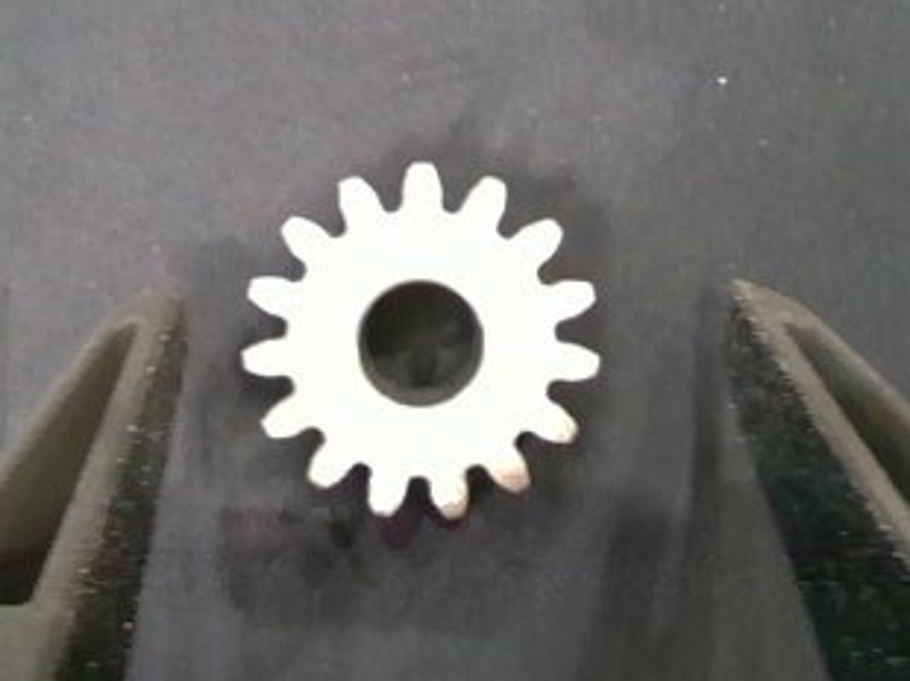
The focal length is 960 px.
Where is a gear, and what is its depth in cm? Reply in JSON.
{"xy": [421, 353], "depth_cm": 13.6}
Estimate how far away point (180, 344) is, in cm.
11.8
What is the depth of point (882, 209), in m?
0.13
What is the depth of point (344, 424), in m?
0.11
